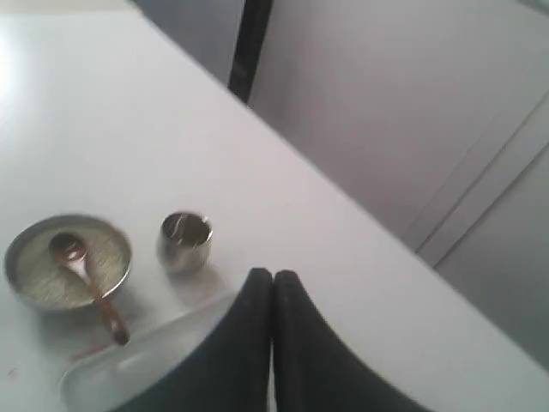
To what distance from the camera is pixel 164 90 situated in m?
1.005

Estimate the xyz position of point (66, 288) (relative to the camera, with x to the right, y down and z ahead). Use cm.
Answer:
(-25.3, 12.5, 52.1)

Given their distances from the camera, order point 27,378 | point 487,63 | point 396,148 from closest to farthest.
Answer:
point 27,378 → point 487,63 → point 396,148

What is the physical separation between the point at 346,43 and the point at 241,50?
0.428m

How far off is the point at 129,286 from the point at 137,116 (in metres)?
0.430

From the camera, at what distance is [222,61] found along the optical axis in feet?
4.948

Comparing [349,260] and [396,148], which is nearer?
[349,260]

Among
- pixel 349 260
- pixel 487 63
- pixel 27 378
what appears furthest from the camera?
pixel 487 63

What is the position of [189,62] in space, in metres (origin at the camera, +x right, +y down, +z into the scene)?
(-0.228, -0.335, 1.142)

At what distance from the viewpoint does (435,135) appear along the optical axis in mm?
1115

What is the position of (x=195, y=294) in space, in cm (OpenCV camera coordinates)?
(-11.3, 15.5, 60.7)

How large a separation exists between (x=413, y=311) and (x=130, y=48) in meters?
0.934

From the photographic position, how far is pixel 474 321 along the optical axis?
2.266ft

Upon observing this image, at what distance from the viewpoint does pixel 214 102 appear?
1019mm

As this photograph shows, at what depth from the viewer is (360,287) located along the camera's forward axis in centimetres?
68.9

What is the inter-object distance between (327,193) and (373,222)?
0.108 m

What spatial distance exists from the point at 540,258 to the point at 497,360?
0.518 metres

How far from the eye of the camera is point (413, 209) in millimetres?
1258

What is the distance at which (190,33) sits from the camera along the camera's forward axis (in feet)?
5.073

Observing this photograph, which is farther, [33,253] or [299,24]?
[299,24]

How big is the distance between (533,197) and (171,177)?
0.830 m

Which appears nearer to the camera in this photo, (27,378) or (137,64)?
(27,378)

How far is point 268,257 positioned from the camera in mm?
692
